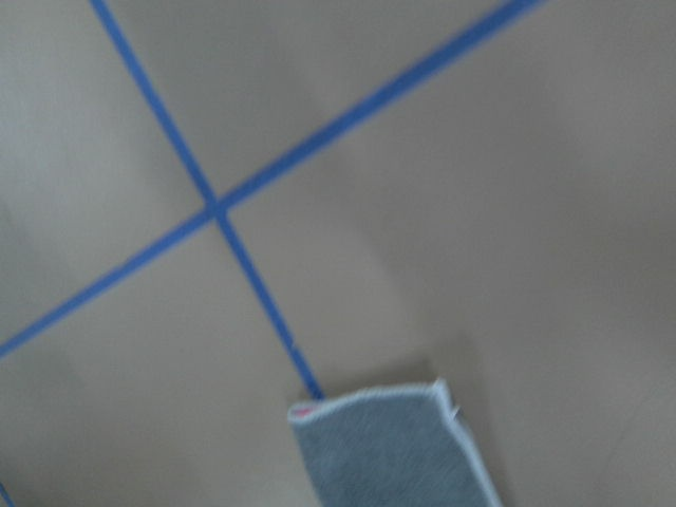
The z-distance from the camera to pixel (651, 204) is 25.0 centimeters.
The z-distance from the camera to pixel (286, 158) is 31.1 centimeters.
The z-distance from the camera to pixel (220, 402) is 38.2 centimeters.
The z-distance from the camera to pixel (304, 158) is 30.6 centimeters.
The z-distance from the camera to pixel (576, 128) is 25.5 centimeters.
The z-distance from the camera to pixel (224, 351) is 36.7 centimeters.
